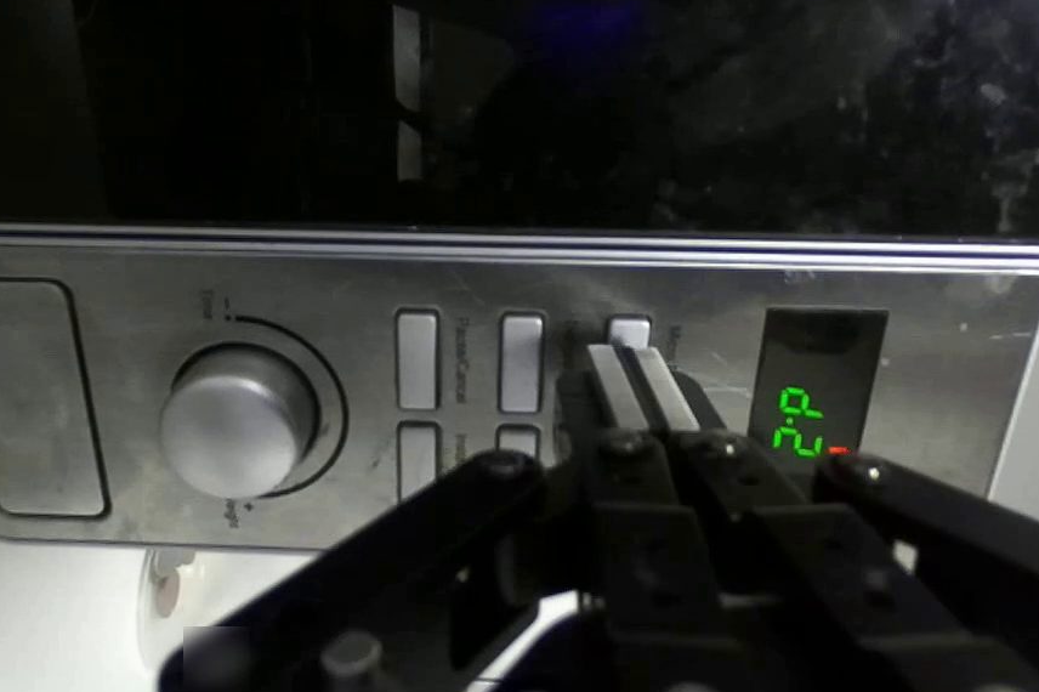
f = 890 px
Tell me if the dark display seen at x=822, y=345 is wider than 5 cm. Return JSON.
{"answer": false}
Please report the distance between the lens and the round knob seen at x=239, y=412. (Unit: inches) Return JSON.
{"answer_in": 7.3}
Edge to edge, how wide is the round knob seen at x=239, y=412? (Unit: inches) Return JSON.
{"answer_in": 1.2}
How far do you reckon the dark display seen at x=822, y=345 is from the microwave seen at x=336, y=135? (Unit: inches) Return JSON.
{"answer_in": 4.3}
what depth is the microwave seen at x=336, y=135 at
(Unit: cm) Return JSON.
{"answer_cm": 17.4}
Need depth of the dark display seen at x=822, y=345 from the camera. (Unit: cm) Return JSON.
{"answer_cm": 18.5}
